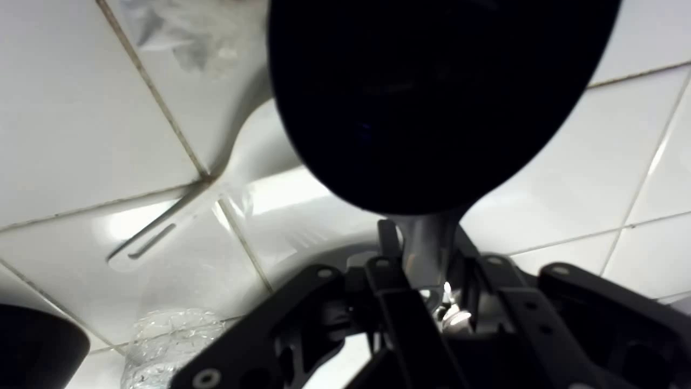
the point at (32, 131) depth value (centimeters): 15.0
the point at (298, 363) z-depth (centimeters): 10.1
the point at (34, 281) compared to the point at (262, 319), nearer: point at (262, 319)
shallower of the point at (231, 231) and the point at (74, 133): point at (74, 133)
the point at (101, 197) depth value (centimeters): 17.6
